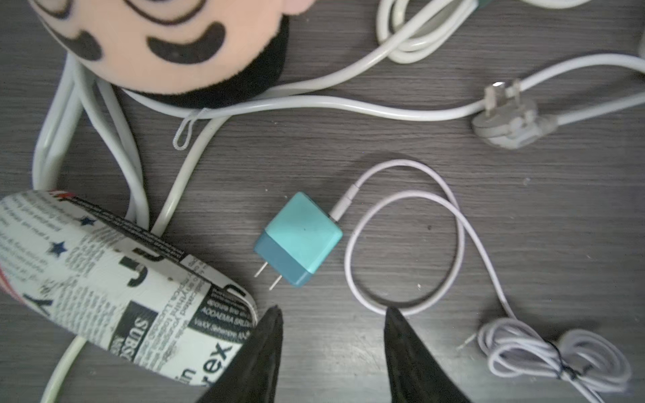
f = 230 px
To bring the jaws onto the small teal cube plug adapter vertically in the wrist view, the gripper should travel 0.4cm up.
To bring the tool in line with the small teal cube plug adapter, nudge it left.
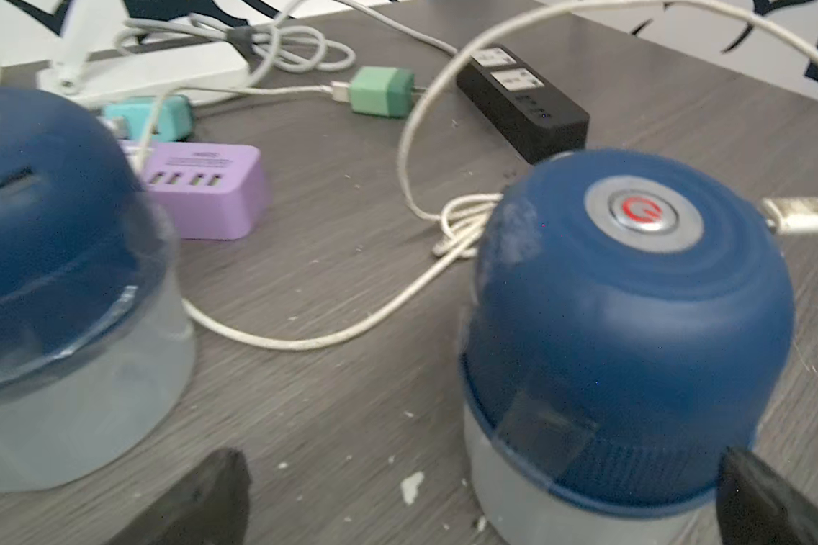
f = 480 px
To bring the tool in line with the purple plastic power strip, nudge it left.
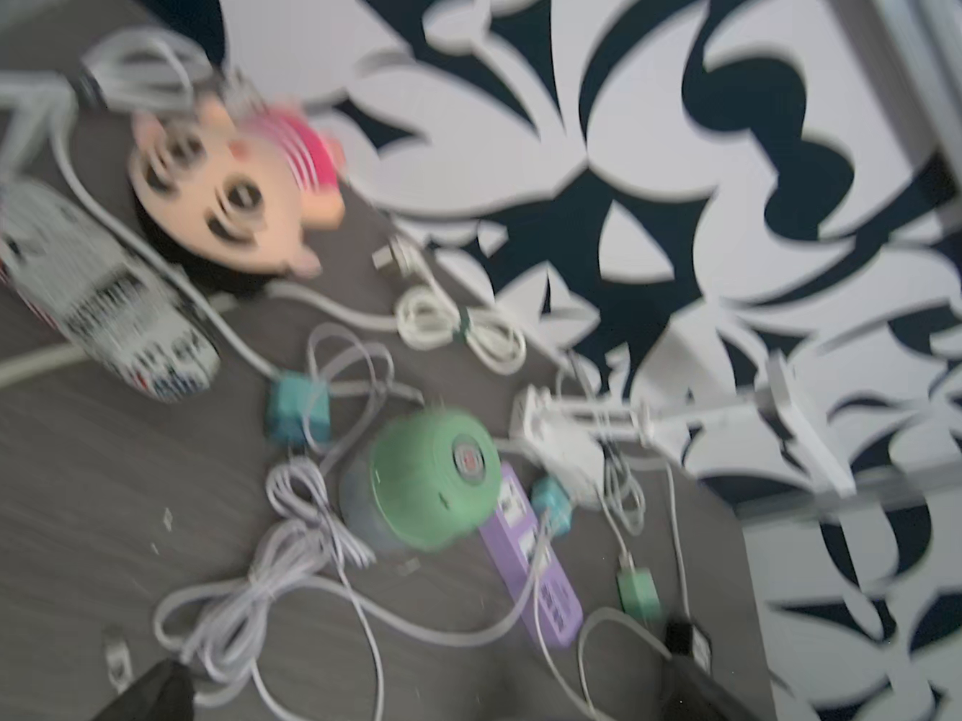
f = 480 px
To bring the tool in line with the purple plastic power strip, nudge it right.
